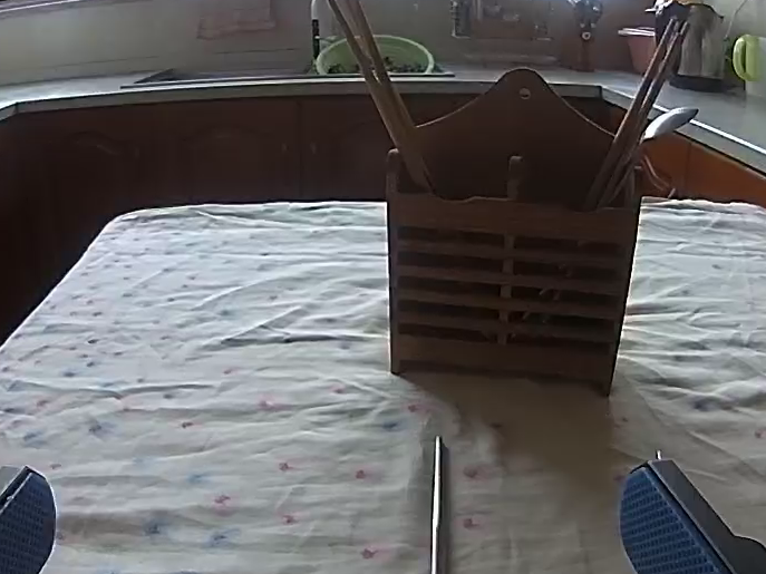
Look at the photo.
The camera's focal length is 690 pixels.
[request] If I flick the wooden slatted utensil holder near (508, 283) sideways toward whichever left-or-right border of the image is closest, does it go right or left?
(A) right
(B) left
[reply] A
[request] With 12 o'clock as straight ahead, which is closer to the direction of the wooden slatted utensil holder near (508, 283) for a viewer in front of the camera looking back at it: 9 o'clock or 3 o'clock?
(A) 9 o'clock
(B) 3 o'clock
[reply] A
